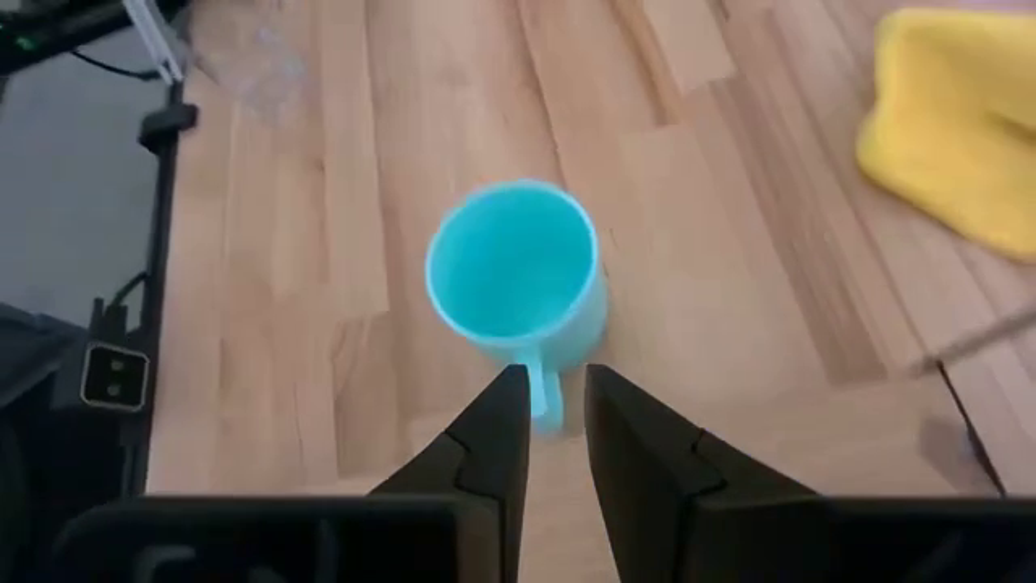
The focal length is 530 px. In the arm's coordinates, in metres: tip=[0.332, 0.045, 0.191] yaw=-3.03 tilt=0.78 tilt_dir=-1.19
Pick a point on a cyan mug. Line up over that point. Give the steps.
Cyan mug: at (517, 290)
Spot straight below the gripper: (630, 462)
Error right in the image ≈ -0.060 m
Error up in the image ≈ 0.101 m
Image right, in the arm's axes = (cos(yaw), sin(yaw)) = (cos(-3.03), sin(-3.03)) = (-0.994, -0.111)
Image up, in the arm's axes = (-sin(yaw), cos(yaw)) = (0.111, -0.994)
Move = error right × image right + error up × image up = -0.060 × (-0.994, -0.111) + 0.101 × (0.111, -0.994) = (0.071, -0.094) m
New position = tip + move = (0.332, 0.045) + (0.071, -0.094) = (0.403, -0.049) m
Distance to move = √(0.071² + (-0.094)²) = 0.118 m
Lined up before the move (within 0.02 m)? 0.118 ≥ 0.02, so no
